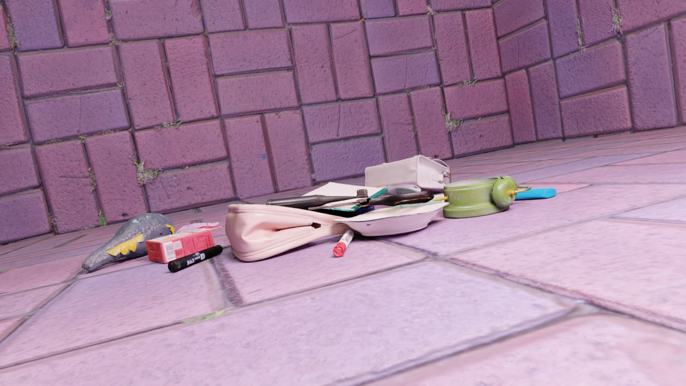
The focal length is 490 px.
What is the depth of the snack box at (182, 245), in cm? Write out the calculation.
Edges: (146, 246), (219, 226)
True size across the line of sight ≈ 15.5 cm
Size in pixels = √((219 - 146)² + (246 - 226)²) = 76 px
Depth = focal length × true size / size in pixels = 490 × 15.5 / 76 = 99.9 cm
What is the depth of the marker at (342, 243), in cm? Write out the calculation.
Edges: (350, 230), (335, 257)
True size across the line of sight ≈ 4.8 cm
Size in pixels = √((350 - 335)² + (257 - 230)²) = 31 px
Depth = focal length × true size / size in pixels = 490 × 4.8 / 31 = 75.9 cm
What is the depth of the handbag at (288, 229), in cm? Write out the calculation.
Edges: (224, 224), (350, 228)
True size across the line of sight ≈ 22.7 cm
Size in pixels = √((350 - 224)² + (228 - 224)²) = 126 px
Depth = focal length × true size / size in pixels = 490 × 22.7 / 126 = 88.3 cm
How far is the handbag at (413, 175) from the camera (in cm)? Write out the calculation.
Edges: (364, 170), (451, 174)
True size across the line of sight ≈ 23.6 cm
Size in pixels = √((451 - 364)² + (174 - 170)²) = 87 px
Depth = focal length × true size / size in pixels = 490 × 23.6 / 87 = 132.9 cm
